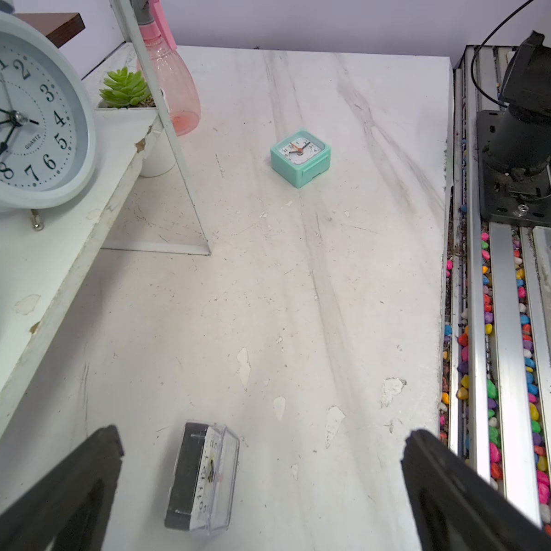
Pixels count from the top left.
Relative to the mint green square alarm clock at 302,154, how far left/right, up/down and forward/back is the pink spray bottle at 173,75, using the camera's directions? In m, please.
left 0.186 metres / up 0.128 metres / forward 0.050 metres
Given a 0.033 metres finger opening, is the mint green square alarm clock too wide? (yes/no)
yes
